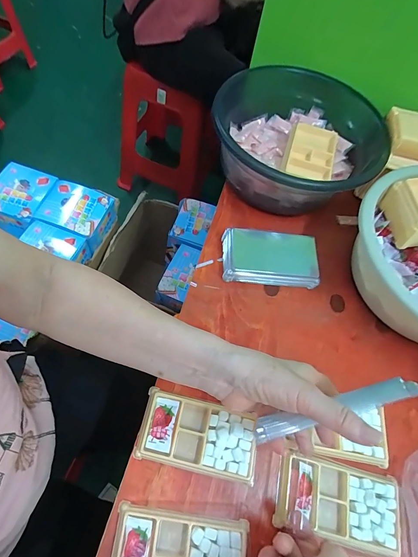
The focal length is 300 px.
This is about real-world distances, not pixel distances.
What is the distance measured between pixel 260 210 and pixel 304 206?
68 mm

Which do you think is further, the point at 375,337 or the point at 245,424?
the point at 375,337

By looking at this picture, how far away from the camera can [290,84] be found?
56.0 cm

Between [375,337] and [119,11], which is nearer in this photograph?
[375,337]

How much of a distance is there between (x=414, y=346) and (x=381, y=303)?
9.7 centimetres

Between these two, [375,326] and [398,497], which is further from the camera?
[375,326]

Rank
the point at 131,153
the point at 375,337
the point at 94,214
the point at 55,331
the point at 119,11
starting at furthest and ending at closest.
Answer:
the point at 131,153
the point at 119,11
the point at 94,214
the point at 375,337
the point at 55,331

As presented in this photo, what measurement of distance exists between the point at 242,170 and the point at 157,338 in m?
0.320

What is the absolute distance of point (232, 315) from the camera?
423mm

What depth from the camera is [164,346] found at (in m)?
0.270

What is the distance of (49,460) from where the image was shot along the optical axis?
32.9 cm

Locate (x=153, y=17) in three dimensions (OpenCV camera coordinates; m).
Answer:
(-0.167, -0.711, 0.918)

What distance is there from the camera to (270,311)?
1.427ft

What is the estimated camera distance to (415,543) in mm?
299

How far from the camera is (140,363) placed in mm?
281

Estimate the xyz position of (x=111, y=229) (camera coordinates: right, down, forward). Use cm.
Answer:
(-29.1, -13.4, 85.8)

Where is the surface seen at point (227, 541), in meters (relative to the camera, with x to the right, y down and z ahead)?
(0.018, 0.273, 0.274)

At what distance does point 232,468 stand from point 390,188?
17.09 inches

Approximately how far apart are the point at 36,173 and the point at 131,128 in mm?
481

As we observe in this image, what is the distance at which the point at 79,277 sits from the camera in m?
0.287

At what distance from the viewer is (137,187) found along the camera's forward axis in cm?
132.7

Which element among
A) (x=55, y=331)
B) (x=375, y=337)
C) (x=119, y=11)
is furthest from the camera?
(x=119, y=11)

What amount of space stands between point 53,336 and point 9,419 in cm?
9.9
